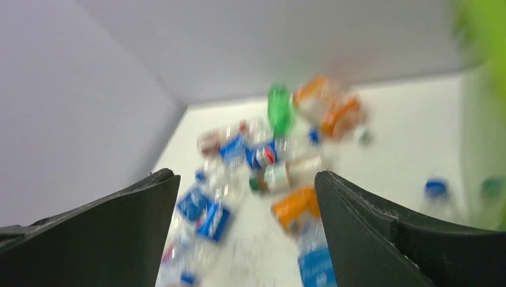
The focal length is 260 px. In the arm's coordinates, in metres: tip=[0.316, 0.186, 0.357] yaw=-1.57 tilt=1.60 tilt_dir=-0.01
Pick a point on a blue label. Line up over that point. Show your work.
Blue label: at (211, 225)
Spot straight below the gripper: below the image
Gap right in the image ≈ -0.261 m
Gap up in the image ≈ 0.148 m
Image right, in the arm's axes = (cos(yaw), sin(yaw)) = (cos(-1.57), sin(-1.57)) = (0.001, -1.000)
Image up, in the arm's axes = (-sin(yaw), cos(yaw)) = (1.000, 0.001)
Move = gap right * image right + gap up * image up = -0.261 * (0.001, -1.000) + 0.148 * (1.000, 0.001) = (0.148, 0.261) m
Target = tip + move = (0.316, 0.186) + (0.148, 0.261) = (0.464, 0.447) m
Distance to move = sqrt(0.148^2 + 0.261^2) = 0.300 m
Lined up to begin with (within 0.02 m)? 0.300 >= 0.02, so no
